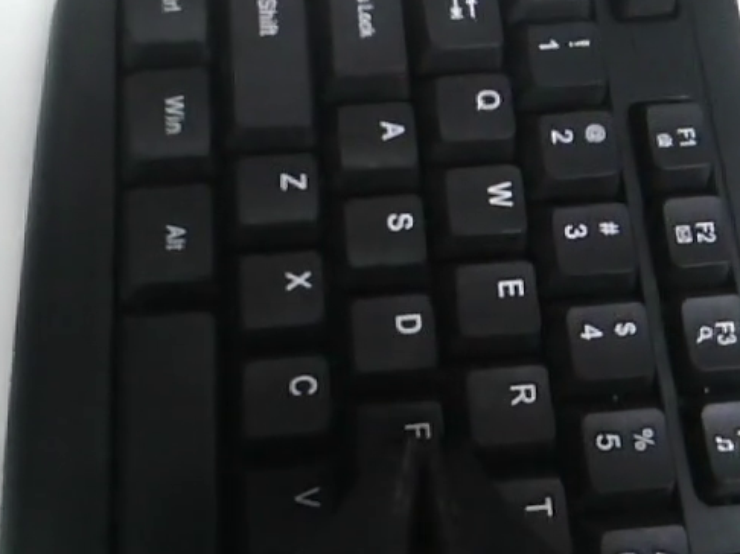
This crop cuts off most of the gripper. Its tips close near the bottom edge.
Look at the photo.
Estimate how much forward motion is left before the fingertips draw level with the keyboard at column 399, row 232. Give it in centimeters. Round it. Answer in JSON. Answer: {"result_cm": 3}
